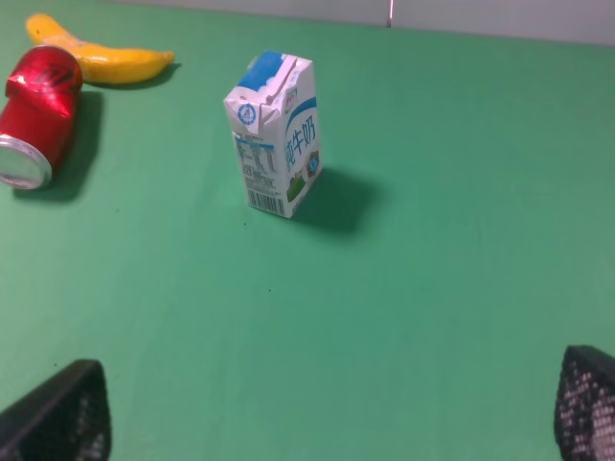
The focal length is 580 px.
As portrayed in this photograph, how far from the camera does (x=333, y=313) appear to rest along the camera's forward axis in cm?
42.5

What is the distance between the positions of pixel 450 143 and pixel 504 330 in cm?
19.8

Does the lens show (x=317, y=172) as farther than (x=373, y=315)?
Yes

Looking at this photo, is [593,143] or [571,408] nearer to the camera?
[571,408]

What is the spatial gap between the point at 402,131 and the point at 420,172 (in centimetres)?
5.7

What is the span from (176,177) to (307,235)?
0.134m

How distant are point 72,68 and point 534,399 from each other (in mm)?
474

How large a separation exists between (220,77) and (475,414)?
41.3 cm

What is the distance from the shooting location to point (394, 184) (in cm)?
50.9

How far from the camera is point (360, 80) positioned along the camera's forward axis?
60.6 centimetres

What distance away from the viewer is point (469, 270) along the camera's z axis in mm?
449

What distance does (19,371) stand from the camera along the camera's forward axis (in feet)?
1.299

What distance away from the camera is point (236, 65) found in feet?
2.047

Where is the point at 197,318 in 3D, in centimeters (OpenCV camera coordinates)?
(-8.1, 6.3, 42.3)

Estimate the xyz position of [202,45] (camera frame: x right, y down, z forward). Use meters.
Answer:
(-0.118, -0.204, 0.648)

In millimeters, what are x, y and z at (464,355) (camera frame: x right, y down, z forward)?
(106, 85, 402)

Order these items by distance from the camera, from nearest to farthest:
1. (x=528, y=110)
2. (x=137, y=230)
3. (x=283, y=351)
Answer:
1. (x=283, y=351)
2. (x=137, y=230)
3. (x=528, y=110)

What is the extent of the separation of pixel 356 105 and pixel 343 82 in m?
0.040

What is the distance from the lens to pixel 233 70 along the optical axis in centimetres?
61.8

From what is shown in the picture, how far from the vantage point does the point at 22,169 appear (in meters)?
0.483

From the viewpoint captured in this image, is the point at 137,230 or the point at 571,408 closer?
the point at 571,408

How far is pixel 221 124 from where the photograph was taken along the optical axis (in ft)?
1.843

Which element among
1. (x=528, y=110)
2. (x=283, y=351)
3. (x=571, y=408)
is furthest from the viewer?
(x=528, y=110)
